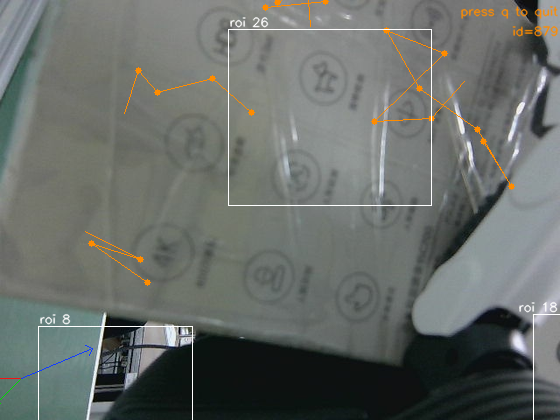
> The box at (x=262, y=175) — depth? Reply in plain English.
Roughly 82 mm from the viewpoint.
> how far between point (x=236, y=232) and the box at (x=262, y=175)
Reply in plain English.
~13 mm
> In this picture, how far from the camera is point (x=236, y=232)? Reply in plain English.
That's 81 mm.
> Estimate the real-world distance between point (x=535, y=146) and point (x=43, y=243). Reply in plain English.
Just about 106 mm.
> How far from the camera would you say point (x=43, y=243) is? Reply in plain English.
Estimated at 72 mm.
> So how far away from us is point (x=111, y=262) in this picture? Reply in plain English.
Roughly 75 mm from the viewpoint.
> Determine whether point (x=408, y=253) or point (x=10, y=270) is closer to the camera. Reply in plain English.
Point (x=10, y=270) is nearer.
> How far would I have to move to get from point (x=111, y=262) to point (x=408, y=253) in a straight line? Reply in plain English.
Around 63 mm, point to point.
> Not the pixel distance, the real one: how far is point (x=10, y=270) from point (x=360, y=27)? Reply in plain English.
I get 84 mm.
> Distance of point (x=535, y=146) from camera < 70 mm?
No.
